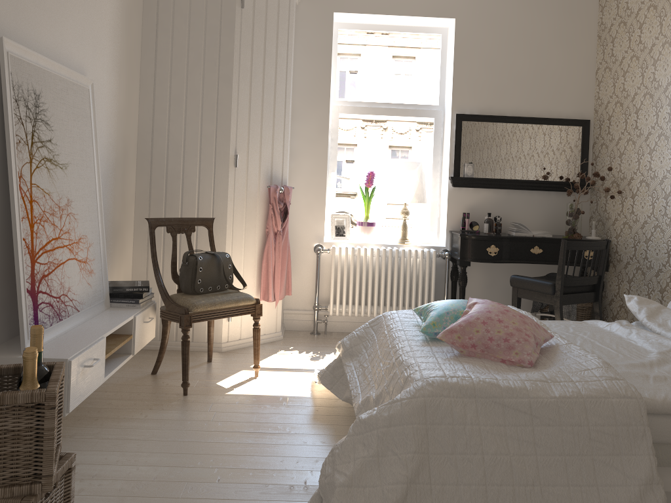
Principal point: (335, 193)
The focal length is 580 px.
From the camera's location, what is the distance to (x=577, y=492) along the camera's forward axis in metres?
1.67

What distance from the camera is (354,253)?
14.3ft

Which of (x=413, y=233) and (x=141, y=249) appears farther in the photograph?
(x=413, y=233)

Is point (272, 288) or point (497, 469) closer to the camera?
point (497, 469)

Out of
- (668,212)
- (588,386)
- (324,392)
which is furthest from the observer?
(668,212)

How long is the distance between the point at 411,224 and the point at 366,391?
8.19 ft

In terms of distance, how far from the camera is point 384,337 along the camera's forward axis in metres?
2.60

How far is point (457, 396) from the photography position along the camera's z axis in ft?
5.89

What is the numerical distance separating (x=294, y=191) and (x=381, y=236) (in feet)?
2.70

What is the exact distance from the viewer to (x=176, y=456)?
2.32 metres

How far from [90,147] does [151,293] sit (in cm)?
85

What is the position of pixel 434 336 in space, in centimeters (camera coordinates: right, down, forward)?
(40, 58, 235)

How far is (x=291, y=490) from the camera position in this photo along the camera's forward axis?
2099 millimetres

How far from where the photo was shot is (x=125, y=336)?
2.78 m

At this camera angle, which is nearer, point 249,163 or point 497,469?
point 497,469

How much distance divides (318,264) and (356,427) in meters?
2.62

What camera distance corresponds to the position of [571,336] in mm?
2617

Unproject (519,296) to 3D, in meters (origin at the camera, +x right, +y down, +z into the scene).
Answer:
(1.20, 0.67, 3.77)

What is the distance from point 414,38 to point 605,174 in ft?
6.04

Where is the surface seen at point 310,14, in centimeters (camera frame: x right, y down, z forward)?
(-19, -138, 448)

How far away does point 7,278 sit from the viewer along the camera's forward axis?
2273 mm

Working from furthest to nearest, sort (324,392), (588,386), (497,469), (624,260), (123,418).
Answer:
1. (624,260)
2. (324,392)
3. (123,418)
4. (588,386)
5. (497,469)

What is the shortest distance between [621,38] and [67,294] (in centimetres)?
395
